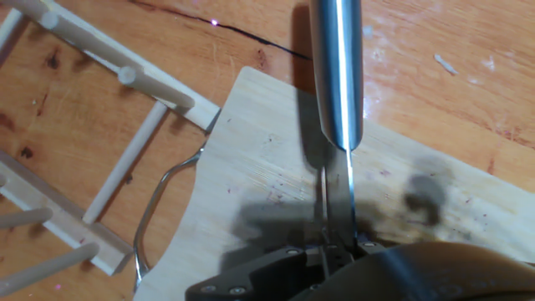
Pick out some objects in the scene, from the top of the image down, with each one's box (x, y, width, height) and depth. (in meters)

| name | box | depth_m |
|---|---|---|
| wooden dish rack | [0, 0, 220, 297] | 0.268 |
| wooden cutting board | [135, 68, 400, 232] | 0.261 |

